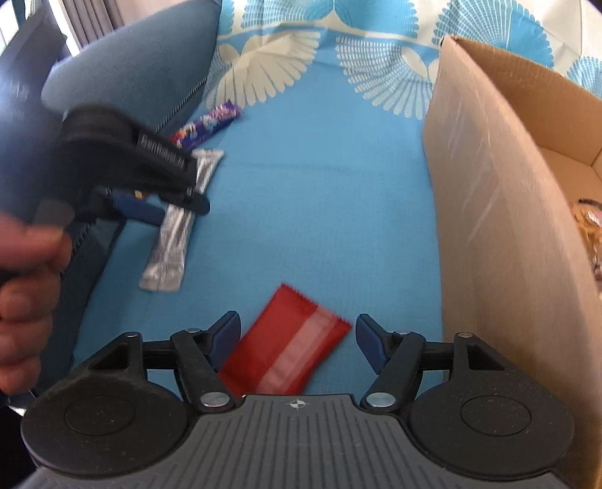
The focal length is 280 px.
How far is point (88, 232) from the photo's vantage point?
20.8 cm

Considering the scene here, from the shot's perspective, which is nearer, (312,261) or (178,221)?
(312,261)

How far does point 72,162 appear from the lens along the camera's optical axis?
9.3 cm

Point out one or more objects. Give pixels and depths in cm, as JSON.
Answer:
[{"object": "open brown cardboard box", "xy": [489, 226], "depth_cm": 12.1}]

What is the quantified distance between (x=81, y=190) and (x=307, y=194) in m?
0.18

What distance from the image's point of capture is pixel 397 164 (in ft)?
0.85

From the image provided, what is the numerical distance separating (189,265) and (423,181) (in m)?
0.22

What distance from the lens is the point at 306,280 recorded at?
198 mm

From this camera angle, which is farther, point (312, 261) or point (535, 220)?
point (312, 261)

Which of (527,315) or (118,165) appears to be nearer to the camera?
(527,315)

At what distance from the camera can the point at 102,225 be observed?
226 mm

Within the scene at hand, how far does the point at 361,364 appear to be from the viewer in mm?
163

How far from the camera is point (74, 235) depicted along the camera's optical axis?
0.19 metres

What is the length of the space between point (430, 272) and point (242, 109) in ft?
0.97

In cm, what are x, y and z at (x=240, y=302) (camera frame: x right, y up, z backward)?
(-4.0, -3.5, -19.3)

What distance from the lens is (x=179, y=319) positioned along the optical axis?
18.8 cm

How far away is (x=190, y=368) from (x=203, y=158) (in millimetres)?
252

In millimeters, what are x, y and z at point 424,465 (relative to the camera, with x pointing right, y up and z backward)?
(23, -38, -36)
